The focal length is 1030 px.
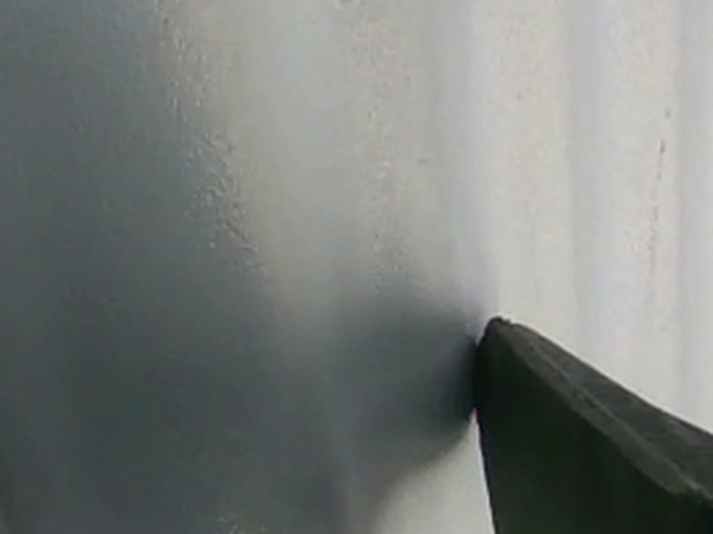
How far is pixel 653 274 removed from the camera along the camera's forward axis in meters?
0.187

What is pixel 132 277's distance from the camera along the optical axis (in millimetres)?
116

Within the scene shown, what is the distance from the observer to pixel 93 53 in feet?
0.346

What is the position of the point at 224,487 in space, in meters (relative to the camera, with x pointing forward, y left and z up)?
(0.130, 0.017, -0.028)

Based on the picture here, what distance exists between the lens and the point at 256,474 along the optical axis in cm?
13.1

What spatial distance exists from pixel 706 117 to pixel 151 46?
0.111 m

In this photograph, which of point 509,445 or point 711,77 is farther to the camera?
point 711,77

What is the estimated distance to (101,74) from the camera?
107 millimetres

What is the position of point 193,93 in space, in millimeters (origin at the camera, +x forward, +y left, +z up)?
(111, 18, 19)

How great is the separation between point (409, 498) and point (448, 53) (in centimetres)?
6.1

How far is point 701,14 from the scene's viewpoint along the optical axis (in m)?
0.175

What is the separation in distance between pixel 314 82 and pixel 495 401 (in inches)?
1.90

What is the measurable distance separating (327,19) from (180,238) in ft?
0.099

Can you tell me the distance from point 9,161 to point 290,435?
1.94 inches

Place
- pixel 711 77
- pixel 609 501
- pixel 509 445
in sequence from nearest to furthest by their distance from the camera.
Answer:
pixel 609 501 → pixel 509 445 → pixel 711 77

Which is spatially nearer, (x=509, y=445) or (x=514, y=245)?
(x=509, y=445)

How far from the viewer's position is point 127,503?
0.420 feet

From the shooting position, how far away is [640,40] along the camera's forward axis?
167 mm

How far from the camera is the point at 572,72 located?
0.157m

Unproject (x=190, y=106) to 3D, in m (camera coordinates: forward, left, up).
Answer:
(0.111, 0.018, 0.018)

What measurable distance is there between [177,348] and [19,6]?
1.71 inches

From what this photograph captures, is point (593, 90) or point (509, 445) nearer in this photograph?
point (509, 445)

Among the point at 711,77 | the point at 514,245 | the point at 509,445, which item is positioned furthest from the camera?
the point at 711,77
